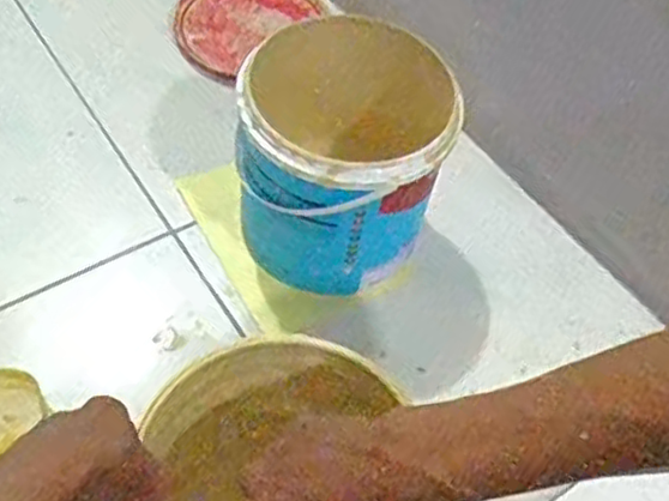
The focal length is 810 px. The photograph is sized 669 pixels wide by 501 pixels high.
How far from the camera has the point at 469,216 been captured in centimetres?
80.5

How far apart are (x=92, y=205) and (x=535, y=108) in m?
0.441

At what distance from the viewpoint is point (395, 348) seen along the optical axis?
2.440 feet

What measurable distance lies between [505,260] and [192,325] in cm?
31.0

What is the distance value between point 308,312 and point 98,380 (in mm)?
190

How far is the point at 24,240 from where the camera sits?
780 millimetres

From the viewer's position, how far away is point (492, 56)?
803 mm

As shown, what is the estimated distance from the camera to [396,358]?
738 mm

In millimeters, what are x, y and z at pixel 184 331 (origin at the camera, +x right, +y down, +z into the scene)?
(-134, 72, 722)

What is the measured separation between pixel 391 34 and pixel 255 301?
266 mm

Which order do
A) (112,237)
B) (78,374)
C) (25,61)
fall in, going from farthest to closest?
1. (25,61)
2. (112,237)
3. (78,374)

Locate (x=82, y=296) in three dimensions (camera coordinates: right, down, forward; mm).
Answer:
(-232, 42, 747)

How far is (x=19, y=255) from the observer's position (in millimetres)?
772

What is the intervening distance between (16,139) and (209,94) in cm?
20.3

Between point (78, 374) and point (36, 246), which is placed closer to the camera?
point (78, 374)

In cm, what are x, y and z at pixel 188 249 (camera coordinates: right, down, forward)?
(-13.8, -0.1, 76.6)

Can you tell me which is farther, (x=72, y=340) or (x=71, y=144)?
(x=71, y=144)

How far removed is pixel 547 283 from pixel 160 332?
1.221ft

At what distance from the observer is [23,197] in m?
0.799

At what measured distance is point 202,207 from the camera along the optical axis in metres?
0.782

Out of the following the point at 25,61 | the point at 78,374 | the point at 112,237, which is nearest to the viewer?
the point at 78,374

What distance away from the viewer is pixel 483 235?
31.55 inches
